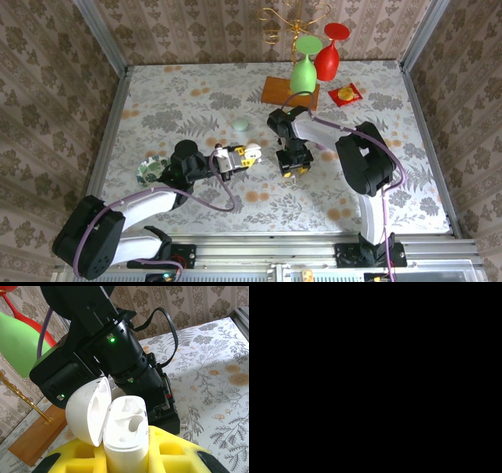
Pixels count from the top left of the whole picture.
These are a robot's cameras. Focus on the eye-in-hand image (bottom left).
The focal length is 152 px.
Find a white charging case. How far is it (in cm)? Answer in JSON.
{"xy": [126, 435], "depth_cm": 7.2}
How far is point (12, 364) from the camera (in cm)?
28.0
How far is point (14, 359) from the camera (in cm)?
27.2
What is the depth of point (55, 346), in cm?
17.5
